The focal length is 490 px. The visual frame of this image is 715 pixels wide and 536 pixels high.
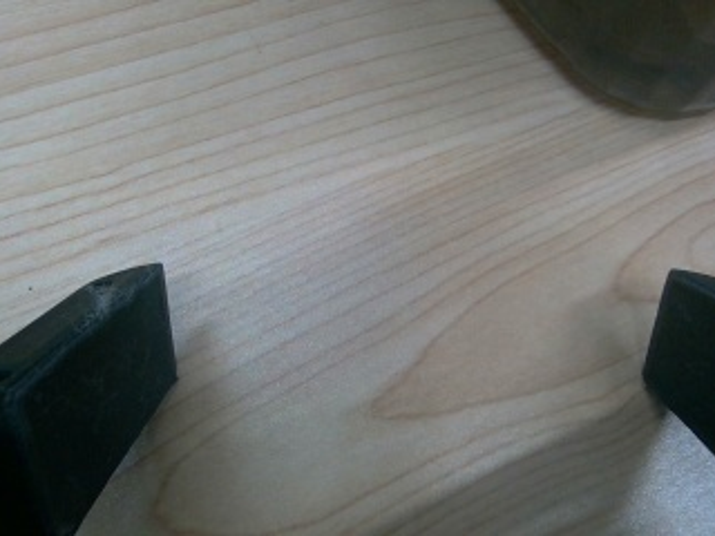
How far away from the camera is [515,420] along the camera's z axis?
3.61 inches

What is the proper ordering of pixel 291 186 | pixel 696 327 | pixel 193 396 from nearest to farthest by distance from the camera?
pixel 696 327 → pixel 193 396 → pixel 291 186

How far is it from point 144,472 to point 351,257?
0.189ft

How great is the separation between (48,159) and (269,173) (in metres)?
0.055

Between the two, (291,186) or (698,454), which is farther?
(291,186)

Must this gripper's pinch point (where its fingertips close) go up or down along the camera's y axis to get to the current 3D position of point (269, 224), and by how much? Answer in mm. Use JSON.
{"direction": "up", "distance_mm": 17}

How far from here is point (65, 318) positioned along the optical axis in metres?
0.066

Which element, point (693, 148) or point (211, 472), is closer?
point (211, 472)

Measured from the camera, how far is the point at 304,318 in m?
0.101

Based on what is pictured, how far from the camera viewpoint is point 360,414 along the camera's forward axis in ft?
0.304

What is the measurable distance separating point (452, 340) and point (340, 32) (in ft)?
0.305

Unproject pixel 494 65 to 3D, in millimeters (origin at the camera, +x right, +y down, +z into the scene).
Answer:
(37, -55, 131)

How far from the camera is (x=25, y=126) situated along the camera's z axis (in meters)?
0.123

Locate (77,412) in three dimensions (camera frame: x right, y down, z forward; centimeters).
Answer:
(-3.5, 1.8, 6.1)

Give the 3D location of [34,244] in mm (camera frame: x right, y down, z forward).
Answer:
(-72, -5, 109)

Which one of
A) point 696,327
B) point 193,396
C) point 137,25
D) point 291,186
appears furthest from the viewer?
point 137,25

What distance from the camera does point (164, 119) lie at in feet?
0.406

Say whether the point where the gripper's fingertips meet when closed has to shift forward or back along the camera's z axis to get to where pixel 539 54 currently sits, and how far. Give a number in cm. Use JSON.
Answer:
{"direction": "forward", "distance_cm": 1.9}

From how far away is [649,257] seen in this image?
106 millimetres

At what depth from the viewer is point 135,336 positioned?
2.89 inches

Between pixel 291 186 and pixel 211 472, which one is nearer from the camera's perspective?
pixel 211 472

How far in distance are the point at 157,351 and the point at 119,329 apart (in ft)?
0.034

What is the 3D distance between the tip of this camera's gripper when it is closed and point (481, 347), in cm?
2.3

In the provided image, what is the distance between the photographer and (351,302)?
0.102 meters

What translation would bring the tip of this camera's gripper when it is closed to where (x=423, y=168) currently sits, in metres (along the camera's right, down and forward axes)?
(0.005, -0.031, 0.003)

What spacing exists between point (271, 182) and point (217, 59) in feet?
0.145

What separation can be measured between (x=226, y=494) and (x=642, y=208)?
0.354 ft
